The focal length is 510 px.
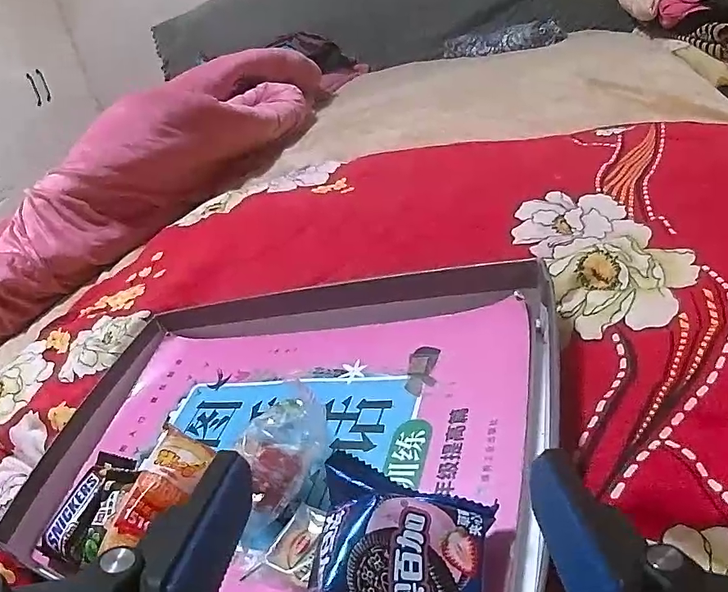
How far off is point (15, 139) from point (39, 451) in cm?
261.3

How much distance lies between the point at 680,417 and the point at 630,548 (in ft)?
0.424

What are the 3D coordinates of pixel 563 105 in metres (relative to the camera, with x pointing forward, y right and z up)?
(0.691, 0.302, 0.297)

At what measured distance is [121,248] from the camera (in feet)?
2.540

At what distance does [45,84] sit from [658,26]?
297.6 centimetres

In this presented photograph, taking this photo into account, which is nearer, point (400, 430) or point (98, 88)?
point (400, 430)

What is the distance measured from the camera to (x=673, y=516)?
143mm

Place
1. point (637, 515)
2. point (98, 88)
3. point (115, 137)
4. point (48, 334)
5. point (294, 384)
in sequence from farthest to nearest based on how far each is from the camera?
point (98, 88) > point (115, 137) > point (48, 334) > point (294, 384) > point (637, 515)

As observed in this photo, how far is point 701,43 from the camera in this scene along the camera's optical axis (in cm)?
104.8

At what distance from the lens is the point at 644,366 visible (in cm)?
20.6

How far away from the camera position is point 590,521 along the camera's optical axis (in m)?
0.080

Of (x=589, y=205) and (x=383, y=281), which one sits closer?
(x=383, y=281)

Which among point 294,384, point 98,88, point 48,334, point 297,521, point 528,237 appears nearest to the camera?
point 297,521

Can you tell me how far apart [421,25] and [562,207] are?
1.717 meters

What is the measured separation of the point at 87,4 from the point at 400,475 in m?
3.242

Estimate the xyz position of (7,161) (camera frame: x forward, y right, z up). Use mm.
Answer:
(2097, -1883, 734)

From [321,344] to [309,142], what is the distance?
28.44 inches

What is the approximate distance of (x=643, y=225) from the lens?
338 mm

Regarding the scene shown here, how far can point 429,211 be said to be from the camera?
0.455 m

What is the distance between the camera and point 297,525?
18.0 centimetres

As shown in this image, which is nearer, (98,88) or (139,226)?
(139,226)

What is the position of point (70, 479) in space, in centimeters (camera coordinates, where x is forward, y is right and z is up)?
(28.3, -20.1, -12.0)

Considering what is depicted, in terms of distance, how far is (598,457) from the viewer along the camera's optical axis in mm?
176
